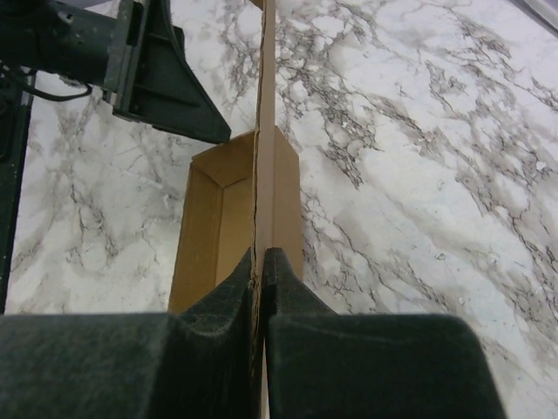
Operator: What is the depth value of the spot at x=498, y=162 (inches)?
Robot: Roughly 13.9 in.
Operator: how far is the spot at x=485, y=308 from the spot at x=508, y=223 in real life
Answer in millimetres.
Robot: About 88 mm, straight-line.
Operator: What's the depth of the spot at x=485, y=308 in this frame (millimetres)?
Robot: 283 mm.
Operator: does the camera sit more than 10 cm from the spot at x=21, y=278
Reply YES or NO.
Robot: YES.
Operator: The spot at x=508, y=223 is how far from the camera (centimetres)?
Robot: Estimated at 31.8 cm.
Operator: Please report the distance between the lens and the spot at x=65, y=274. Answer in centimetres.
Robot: The spot at x=65, y=274 sits about 34.8 cm away.
